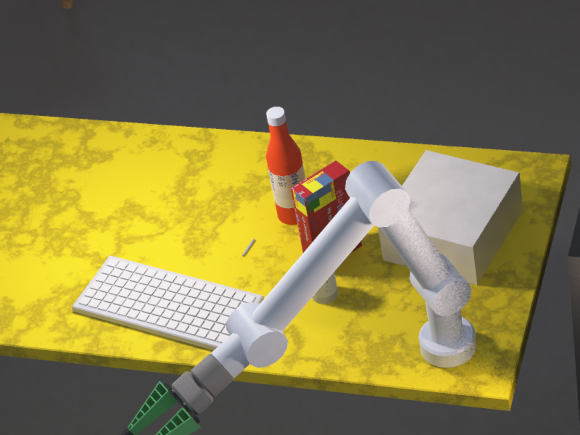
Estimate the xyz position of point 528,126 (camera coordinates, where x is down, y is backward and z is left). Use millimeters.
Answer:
(-204, -4727, -535)

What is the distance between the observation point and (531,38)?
4.949 metres

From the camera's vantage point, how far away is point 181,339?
11.353 feet

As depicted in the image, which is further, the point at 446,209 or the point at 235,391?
the point at 235,391

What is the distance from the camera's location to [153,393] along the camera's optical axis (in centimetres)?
319.4

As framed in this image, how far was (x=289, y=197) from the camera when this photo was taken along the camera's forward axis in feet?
11.769

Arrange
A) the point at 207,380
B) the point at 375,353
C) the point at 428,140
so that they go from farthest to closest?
the point at 428,140, the point at 375,353, the point at 207,380

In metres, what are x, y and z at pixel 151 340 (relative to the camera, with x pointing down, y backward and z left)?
(0.203, -3.478, 0.228)

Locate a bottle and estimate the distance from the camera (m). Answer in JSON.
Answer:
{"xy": [283, 165], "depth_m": 3.538}

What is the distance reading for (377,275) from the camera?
11.530 ft

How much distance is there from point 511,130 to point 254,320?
169.4 centimetres

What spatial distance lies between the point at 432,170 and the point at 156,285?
19.82 inches

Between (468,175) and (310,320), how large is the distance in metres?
0.366

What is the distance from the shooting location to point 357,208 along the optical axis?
121.18 inches

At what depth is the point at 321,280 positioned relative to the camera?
3127mm

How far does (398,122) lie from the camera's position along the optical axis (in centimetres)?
479.8

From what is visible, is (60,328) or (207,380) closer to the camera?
(207,380)

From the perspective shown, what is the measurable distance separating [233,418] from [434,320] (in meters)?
1.010
